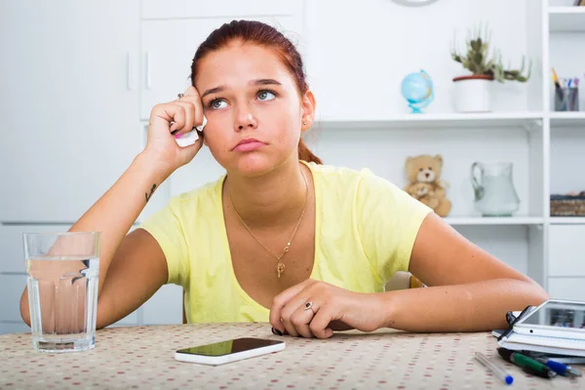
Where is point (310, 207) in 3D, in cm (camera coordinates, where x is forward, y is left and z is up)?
(157, -4, -3)

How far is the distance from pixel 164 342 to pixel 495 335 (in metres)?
0.44

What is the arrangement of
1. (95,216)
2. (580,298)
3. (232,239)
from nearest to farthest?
1. (95,216)
2. (232,239)
3. (580,298)

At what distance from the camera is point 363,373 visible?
0.73 meters

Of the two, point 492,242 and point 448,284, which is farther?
point 492,242

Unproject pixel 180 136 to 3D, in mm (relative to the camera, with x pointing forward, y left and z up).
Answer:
(1452, 222, 117)

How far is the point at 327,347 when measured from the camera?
893mm

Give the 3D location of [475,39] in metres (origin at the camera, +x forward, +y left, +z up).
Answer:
(3.11, -0.78, 0.66)

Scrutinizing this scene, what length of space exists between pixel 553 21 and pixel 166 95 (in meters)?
1.61

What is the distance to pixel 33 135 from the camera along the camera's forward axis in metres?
3.11

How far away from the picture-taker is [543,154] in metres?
2.86

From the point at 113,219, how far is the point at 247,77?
356 millimetres

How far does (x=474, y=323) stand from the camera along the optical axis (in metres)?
1.06

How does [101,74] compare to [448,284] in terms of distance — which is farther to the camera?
[101,74]

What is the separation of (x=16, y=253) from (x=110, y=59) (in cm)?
91

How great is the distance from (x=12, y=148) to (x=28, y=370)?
2567 mm

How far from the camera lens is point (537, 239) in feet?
9.73

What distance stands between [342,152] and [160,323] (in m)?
1.07

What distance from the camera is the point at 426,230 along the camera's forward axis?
4.53 feet

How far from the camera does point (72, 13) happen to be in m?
3.08

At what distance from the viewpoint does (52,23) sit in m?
3.11

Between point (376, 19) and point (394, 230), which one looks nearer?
point (394, 230)

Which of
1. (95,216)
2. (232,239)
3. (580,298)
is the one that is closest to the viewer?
(95,216)
